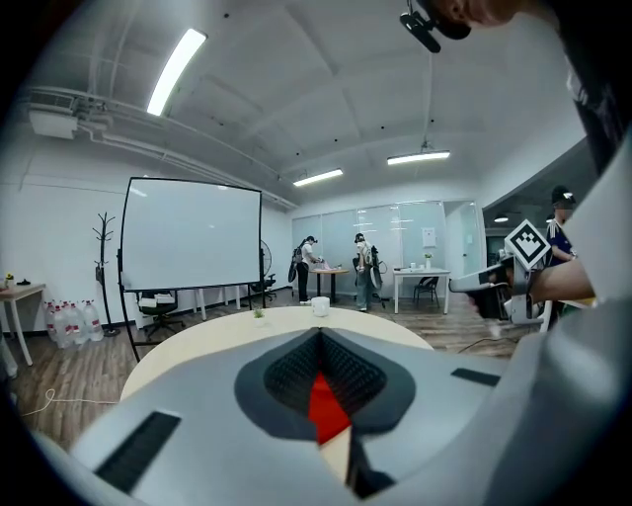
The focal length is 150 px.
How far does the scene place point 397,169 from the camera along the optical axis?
3.366 meters

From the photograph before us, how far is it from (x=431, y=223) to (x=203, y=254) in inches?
166.60

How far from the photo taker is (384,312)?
254.5 cm

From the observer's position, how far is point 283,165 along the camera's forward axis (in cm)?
374.3

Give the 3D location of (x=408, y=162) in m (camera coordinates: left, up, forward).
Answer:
(-2.450, 2.459, 3.220)

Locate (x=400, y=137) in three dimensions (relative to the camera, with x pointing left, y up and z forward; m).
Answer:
(-1.730, 2.409, 2.351)

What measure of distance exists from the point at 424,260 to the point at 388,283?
1.030 metres

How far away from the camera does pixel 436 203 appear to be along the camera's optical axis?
293.4 centimetres

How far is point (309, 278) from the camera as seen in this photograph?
15.027ft

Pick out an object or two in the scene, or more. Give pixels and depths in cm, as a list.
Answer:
- stand (191, 234): 97.5 cm

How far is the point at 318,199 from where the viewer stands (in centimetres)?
446.8

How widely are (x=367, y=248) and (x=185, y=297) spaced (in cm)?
362.3

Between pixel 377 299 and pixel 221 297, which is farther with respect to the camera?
pixel 377 299

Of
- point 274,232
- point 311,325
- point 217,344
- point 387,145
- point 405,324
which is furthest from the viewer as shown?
point 274,232

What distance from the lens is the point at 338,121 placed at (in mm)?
2391

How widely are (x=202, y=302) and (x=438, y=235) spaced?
507.8 centimetres

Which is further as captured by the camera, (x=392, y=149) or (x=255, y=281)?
(x=392, y=149)

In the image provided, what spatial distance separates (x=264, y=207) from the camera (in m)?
4.128
